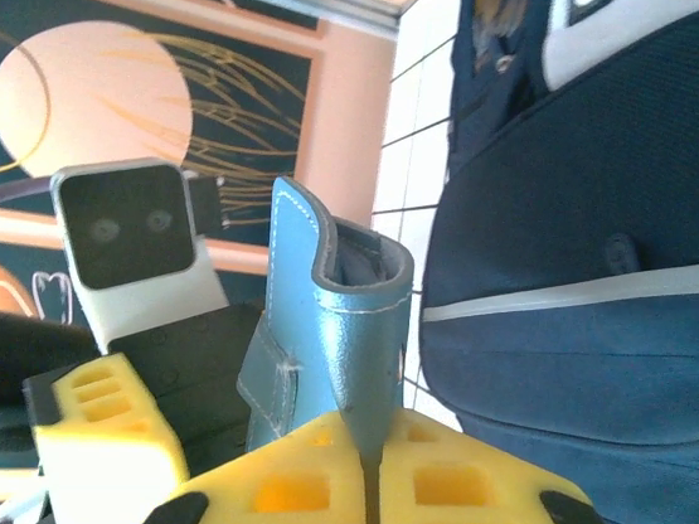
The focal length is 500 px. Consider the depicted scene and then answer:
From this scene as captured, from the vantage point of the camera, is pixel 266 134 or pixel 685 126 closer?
pixel 685 126

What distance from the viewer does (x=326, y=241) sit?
0.091 metres

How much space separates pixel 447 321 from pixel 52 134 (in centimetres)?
63.3

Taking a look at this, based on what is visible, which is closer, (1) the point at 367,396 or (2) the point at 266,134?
(1) the point at 367,396

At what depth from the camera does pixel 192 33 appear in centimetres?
72.5

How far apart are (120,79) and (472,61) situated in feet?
1.777

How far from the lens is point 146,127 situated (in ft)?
2.346

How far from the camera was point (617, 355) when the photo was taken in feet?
0.595

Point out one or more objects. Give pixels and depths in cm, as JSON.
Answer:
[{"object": "blue case", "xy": [336, 326], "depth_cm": 7.2}]

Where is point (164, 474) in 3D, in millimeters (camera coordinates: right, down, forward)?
(-41, 47, 112)

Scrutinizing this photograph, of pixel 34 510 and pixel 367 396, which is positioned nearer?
pixel 367 396

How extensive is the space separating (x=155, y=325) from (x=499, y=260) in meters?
0.173

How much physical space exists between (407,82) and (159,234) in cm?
57.2

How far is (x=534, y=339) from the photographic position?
0.226 metres

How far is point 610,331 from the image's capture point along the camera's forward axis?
0.608 feet

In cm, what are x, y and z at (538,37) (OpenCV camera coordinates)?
(9.9, -11.7, 25.4)

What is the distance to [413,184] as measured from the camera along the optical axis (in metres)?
0.622

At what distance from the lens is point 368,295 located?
70 millimetres
